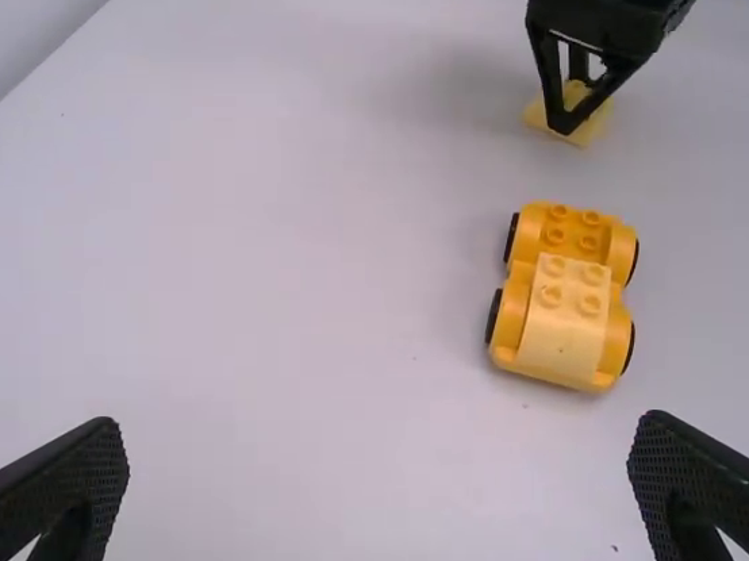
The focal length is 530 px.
<question>Quick sanity check: is the pale yellow studded block closer than 7.2 centimetres to the end effector tips? Answer yes or no.</question>
<answer>No</answer>
